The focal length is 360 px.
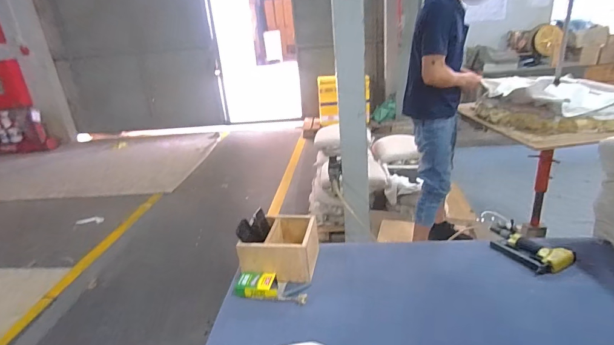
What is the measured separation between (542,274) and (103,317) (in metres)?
2.07

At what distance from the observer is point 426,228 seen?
180.6 cm

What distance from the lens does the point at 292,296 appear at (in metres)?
1.03

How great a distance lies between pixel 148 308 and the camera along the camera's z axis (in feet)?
6.65

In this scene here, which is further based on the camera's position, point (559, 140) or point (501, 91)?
point (501, 91)

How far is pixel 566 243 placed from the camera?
1.15 meters

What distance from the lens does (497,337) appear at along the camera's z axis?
874mm

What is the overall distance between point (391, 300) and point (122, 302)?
1.65 meters

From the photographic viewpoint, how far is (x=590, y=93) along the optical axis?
1.37 m

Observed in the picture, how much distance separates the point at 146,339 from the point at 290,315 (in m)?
1.39

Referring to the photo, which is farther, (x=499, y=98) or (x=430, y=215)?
(x=430, y=215)

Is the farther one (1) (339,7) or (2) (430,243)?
(1) (339,7)

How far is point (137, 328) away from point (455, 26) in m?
2.18

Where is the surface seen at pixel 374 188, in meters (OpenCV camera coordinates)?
(0.518, 0.123, 2.756)

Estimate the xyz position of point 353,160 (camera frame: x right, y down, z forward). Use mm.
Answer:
(226, -60, 1732)

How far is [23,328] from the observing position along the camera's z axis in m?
2.16

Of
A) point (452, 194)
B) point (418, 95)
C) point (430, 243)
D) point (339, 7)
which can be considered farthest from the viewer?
point (452, 194)

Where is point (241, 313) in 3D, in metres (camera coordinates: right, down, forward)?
(-0.183, 0.392, 1.001)

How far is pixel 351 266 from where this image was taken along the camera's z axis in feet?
3.72

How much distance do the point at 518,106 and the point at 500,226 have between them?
37.37 inches

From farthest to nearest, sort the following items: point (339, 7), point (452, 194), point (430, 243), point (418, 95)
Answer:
point (452, 194)
point (418, 95)
point (339, 7)
point (430, 243)

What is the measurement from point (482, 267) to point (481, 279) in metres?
0.05

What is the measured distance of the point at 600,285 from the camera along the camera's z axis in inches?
39.30
